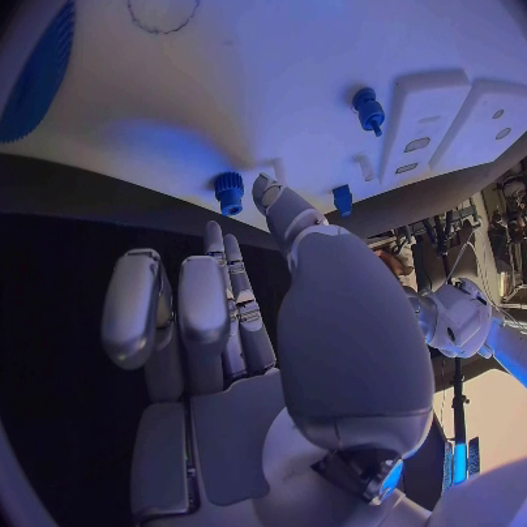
The real width of the round blue toothed gear at (x=228, y=187) is roughly 2.1 cm.
In this image, the depth of the round blue toothed gear at (x=228, y=187) is roughly 11.7 cm.
